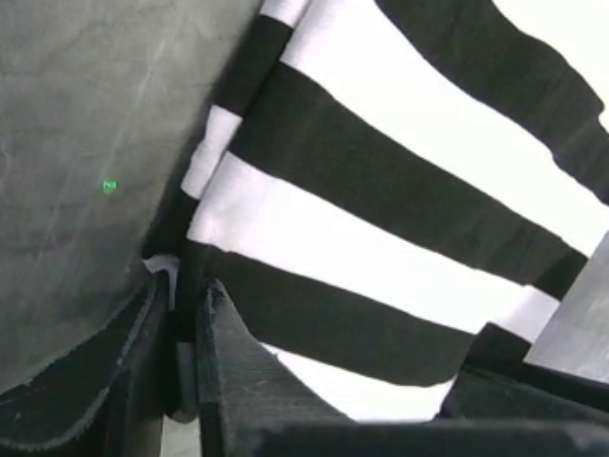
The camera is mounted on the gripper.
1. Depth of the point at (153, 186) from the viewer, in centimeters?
Estimated at 13.6 cm.
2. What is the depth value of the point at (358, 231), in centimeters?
Roughly 17.3 cm.
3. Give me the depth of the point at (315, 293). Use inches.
It's 6.8 in away.
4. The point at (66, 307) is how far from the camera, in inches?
I'd estimate 5.3 in.
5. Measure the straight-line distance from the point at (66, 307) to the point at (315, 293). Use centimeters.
Roughly 6.3 cm in a straight line.
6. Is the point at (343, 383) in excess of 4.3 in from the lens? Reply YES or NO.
YES
